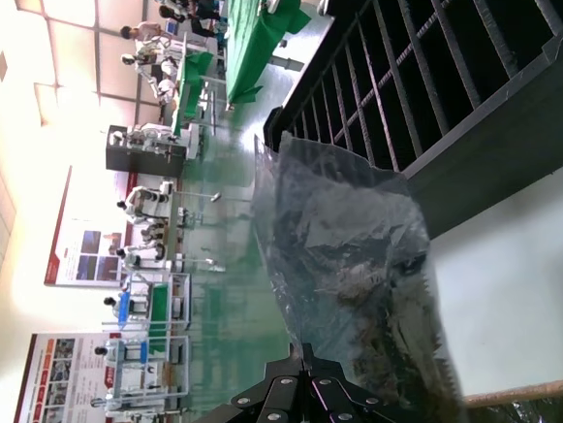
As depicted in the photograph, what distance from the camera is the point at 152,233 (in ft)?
15.66

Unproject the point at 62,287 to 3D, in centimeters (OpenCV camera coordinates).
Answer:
(-377.6, 131.4, 653.3)

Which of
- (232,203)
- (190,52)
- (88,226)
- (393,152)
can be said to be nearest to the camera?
(393,152)

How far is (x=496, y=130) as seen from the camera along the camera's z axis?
314 millimetres

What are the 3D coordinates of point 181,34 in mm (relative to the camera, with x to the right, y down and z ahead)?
(-1515, -2685, 5796)

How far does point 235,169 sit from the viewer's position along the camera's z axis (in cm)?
467.2

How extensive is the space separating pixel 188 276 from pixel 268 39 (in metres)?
5.37

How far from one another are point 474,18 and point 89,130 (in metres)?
8.20

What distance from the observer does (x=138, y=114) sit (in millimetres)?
7609

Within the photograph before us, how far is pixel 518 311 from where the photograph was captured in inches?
15.99

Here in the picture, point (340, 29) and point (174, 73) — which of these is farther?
point (174, 73)

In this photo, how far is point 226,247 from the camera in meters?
4.68

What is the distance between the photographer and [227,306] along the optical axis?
14.473 feet

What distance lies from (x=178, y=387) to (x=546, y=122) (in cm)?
653.9

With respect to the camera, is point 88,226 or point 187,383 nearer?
point 187,383

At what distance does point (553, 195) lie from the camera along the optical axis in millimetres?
386

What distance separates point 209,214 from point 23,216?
3635mm

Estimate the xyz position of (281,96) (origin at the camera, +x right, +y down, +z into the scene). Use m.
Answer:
(0.001, -1.033, 3.440)

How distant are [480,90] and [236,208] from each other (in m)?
4.17

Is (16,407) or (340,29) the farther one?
(16,407)

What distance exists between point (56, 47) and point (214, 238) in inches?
178.01

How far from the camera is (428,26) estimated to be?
41.2cm

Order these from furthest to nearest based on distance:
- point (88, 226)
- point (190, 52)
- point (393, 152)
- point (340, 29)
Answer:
point (88, 226) > point (190, 52) > point (340, 29) > point (393, 152)
